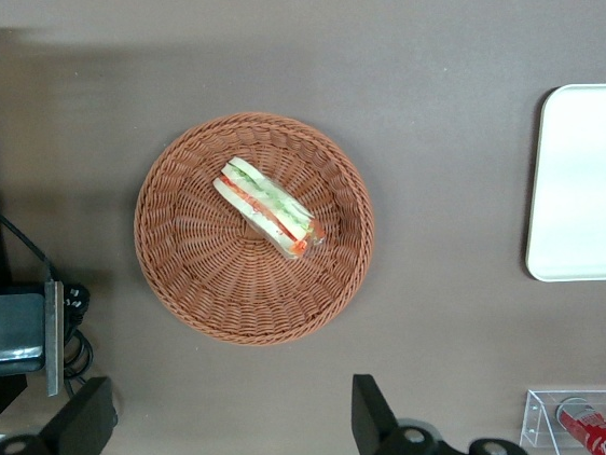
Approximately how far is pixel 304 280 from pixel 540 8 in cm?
45.5

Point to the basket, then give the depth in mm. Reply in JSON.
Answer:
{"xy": [175, 270], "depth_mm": 542}

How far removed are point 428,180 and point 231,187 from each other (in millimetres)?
262

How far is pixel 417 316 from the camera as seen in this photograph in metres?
0.604

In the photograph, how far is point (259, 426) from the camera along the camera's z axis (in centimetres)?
62.8

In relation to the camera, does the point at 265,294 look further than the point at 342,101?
Yes

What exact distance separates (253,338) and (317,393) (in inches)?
6.11

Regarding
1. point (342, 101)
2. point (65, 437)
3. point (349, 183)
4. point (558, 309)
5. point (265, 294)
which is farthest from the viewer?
point (558, 309)

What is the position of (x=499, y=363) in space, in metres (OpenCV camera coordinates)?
(0.291, 0.202, 0.628)

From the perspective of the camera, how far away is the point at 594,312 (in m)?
0.618

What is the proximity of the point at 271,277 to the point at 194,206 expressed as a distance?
13.8 cm

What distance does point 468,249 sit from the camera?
587 mm

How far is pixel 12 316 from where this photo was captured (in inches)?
19.50

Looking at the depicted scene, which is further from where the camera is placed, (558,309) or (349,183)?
(558,309)

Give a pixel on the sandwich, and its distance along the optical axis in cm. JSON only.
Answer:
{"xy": [267, 206], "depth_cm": 45.5}

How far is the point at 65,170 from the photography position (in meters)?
0.530

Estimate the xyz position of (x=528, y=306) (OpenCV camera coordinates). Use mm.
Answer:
(325, 114, 611)

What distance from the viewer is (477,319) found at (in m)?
0.611

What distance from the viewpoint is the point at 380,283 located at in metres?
0.589
